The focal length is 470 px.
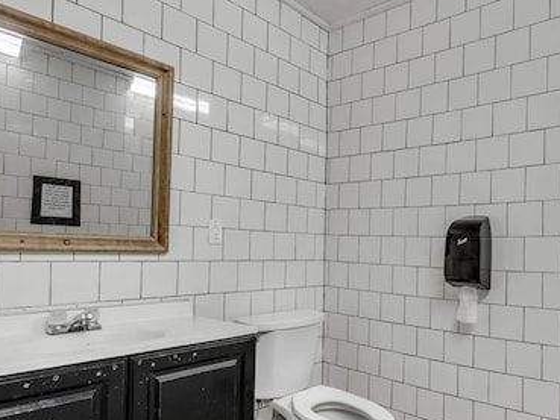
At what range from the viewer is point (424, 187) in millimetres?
2331

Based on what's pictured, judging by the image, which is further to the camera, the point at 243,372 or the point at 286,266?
the point at 286,266

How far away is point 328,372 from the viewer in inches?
106

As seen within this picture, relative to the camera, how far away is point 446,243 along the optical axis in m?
2.10

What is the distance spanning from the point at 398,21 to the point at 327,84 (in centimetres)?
54

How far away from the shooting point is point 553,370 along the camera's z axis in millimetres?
1790

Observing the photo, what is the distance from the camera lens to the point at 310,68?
109 inches

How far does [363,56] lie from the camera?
2.68 meters

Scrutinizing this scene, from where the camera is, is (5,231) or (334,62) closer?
(5,231)

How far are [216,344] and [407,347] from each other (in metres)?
1.12

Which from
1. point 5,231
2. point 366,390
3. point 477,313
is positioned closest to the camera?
point 5,231

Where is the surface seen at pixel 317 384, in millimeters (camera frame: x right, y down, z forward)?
(223, 1012, 2675)

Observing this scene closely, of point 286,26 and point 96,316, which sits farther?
point 286,26

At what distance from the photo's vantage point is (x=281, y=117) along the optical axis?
259 centimetres

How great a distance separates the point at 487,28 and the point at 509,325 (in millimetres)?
1374

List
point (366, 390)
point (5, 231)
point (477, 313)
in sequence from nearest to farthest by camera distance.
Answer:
point (5, 231) → point (477, 313) → point (366, 390)

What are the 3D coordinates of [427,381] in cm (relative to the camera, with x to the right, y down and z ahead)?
(73, 86, 222)

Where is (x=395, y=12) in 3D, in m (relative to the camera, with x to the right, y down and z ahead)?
(0.62, -1.04, 2.54)

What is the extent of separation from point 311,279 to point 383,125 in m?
0.95

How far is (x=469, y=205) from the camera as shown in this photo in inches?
84.3

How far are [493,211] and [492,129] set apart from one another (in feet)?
1.24

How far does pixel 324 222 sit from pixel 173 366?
56.8 inches

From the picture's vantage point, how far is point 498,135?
2.07 meters
